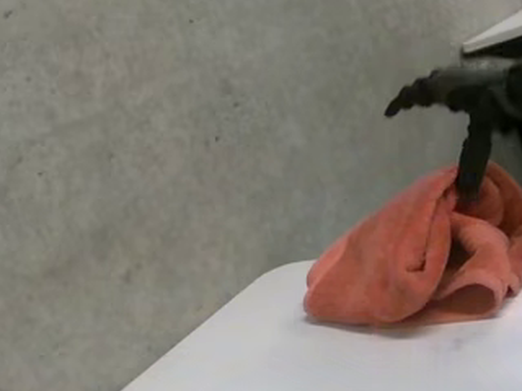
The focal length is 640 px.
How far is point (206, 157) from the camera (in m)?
0.92
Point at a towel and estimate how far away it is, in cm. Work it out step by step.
Position in the image: (424, 263)
Opposite edges: (413, 187), (425, 323)
Apparent size = sqrt((425 - 413)**2 + (323 - 187)**2) = 137 px
Real size ~ 13.3 cm
Distance from the camera = focal length * real size / apparent size = 640 * 13.3 / 137 = 62.1 cm
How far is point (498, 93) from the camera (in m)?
0.55
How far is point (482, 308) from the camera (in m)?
0.56
